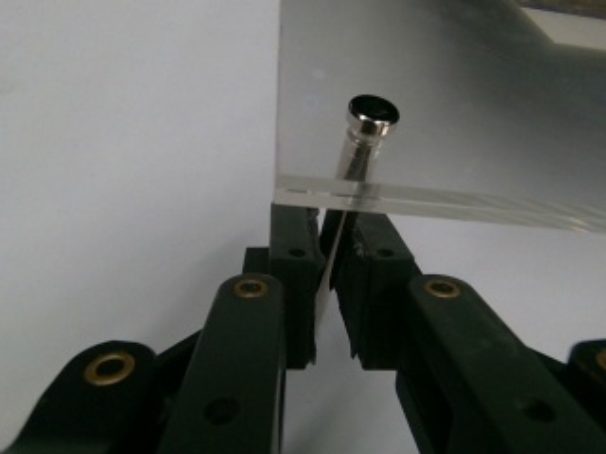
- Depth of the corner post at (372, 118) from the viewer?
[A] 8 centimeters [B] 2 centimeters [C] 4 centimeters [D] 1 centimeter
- A
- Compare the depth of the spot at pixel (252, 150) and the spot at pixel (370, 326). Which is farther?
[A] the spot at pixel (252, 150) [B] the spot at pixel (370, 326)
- A
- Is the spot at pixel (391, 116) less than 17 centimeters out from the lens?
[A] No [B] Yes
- B
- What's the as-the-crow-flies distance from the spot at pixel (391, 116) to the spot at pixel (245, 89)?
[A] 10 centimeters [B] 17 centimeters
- A
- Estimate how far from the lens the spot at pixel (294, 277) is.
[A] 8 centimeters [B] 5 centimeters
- A
